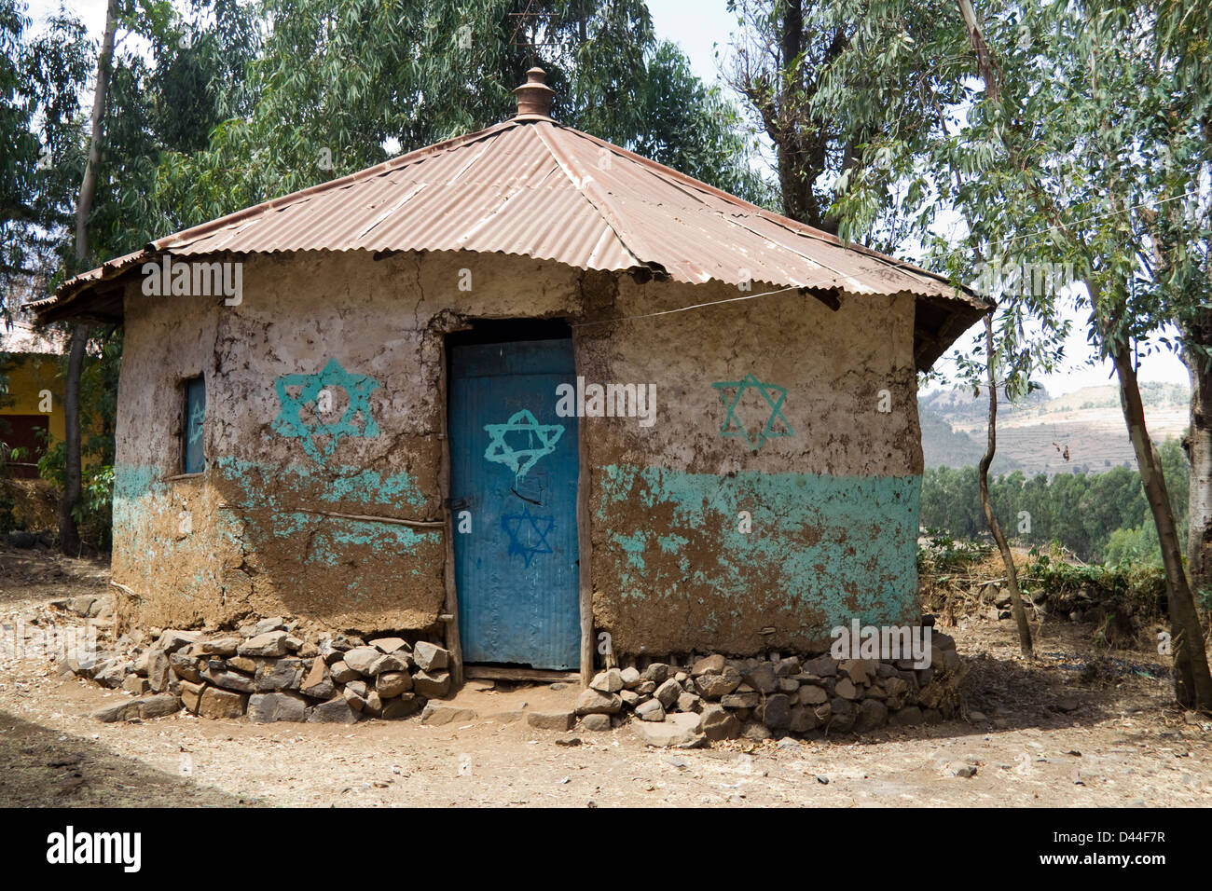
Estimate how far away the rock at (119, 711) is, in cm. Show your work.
Opposite edges: (91, 715), (139, 708)
True span ≈ 31.0 cm
Span in pixels = √((139 - 91)² + (715 - 708)²) = 49 px
Focal length ≈ 970 px
Depth = focal length × true span / span in pixels = 970 × 31.0 / 49 = 613.7 cm
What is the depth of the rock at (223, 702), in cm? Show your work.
Opposite edges: (199, 702), (247, 702)
True span ≈ 30.4 cm
Span in pixels = 247 - 199 = 48 px
Depth = focal length × true span / span in pixels = 970 × 30.4 / 48 = 614.3 cm
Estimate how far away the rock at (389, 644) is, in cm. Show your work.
Opposite edges: (368, 642), (411, 649)
True span ≈ 27.7 cm
Span in pixels = √((411 - 368)² + (649 - 642)²) = 44 px
Depth = focal length × true span / span in pixels = 970 × 27.7 / 44 = 610.7 cm
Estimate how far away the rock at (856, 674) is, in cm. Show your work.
Opposite edges: (837, 666), (878, 666)
True span ≈ 26.9 cm
Span in pixels = 878 - 837 = 41 px
Depth = focal length × true span / span in pixels = 970 × 26.9 / 41 = 636.4 cm
